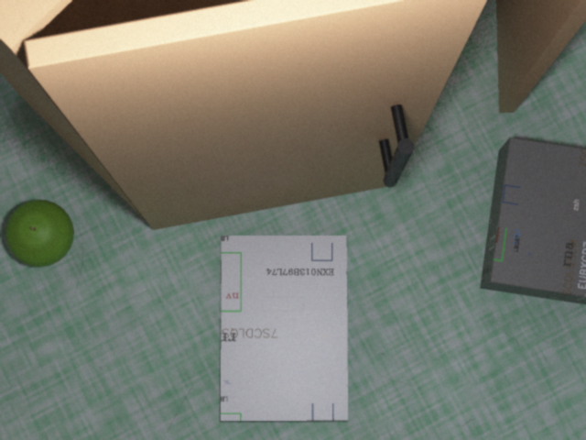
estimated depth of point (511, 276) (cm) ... 125
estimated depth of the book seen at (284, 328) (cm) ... 130
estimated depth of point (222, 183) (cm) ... 113
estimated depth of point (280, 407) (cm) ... 129
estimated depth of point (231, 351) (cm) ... 130
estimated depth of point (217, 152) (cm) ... 100
